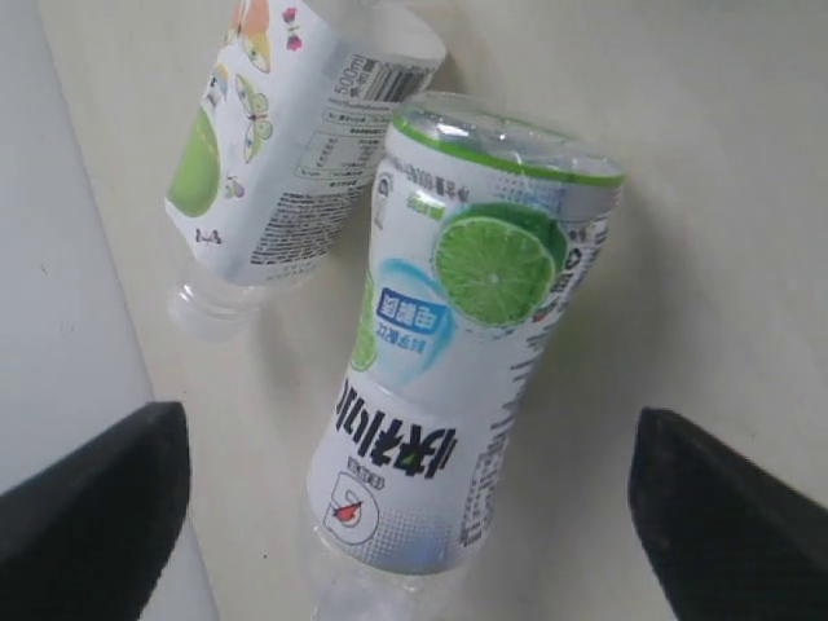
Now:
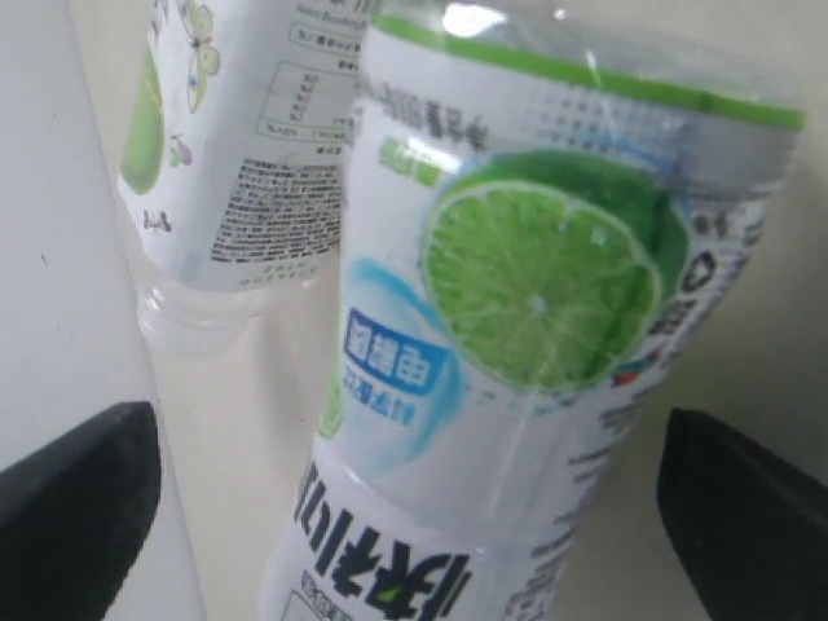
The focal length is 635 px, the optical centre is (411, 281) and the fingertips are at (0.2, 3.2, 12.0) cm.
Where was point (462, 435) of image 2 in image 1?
[453, 355]
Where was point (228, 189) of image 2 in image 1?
[269, 213]
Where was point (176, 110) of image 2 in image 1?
[232, 160]
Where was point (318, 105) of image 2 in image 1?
[335, 156]
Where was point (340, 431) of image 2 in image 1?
[374, 364]
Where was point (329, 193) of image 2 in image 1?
[333, 212]
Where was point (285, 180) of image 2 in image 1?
[307, 205]
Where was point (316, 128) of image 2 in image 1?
[332, 170]
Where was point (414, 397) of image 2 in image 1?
[425, 336]
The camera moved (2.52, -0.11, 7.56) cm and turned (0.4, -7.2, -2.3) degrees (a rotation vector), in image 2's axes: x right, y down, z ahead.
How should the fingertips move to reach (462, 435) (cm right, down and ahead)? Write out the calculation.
In image 1: (453, 355)
Lens distortion: small
Without the rotation = (453, 355) rotated by (-0.4, 7.2, 2.3) degrees = (531, 364)
Parallax in y = 364 − 435 = -71 px
Pixels from centre = 364 − 281 = 83 px
Depth = (focal length × move down − pixels from centre × move ahead) ÷ parallax = (635 × (-0.11) − 83 × 7.56) ÷ (-71) = (-69.85 − 627.48) ÷ (-71) = -697.33 ÷ (-71) = 9.8 cm
Right of the camera = (x − centre x) × depth ÷ focal length = (462 − 411) × 9.8 ÷ 635 = 0.8 cm
Down from the camera = (y − centre y) × depth ÷ focal length = (435 − 281) × 9.8 ÷ 635 = 2.4 cm
From the fingertips = (right, down, depth) − fingertips = (0.8, 2.4, 9.8) − (0.2, 3.2, 12.0) = (0.6, -0.8, -2.2) cm
Is that point where the fingertips would close? maybe
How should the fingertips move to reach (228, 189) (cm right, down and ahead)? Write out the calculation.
In image 1: (269, 213)
Lens distortion: small
Without the rotation = (269, 213) rotated by (-0.4, 7.2, 2.3) degrees = (354, 215)
Parallax in x = 354 − 228 = 126 px
Pixels from centre = 354 − 411 = -57 px
Depth = (focal length × move right − pixels from centre × move ahead) ÷ parallax = (635 × 2.52 − (-57) × 7.56) ÷ 126 = (1600.2 − (-430.92)) ÷ 126 = 2031.12 ÷ 126 = 16.1 cm
Right of the camera = (x − centre x) × depth ÷ focal length = (228 − 411) × 16.1 ÷ 635 = -4.6 cm
Down from the camera = (y − centre y) × depth ÷ focal length = (189 − 281) × 16.1 ÷ 635 = -2.3 cm
From the fingertips = (right, down, depth) − fingertips = (-4.6, -2.3, 16.1) − (0.2, 3.2, 12.0) = (-4.8, -5.5, 4.1) cm
Is that point where the fingertips would close? no
